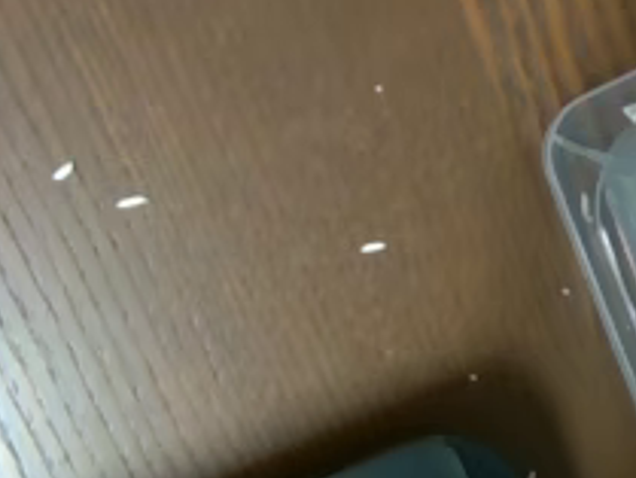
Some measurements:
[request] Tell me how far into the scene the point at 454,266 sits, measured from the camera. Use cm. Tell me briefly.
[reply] Around 29.8cm.
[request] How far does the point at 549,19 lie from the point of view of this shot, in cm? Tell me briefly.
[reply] Estimated at 29.8cm.
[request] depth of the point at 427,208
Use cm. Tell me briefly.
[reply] Roughly 29.7cm.
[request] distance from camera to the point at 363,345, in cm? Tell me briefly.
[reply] 29.7cm.
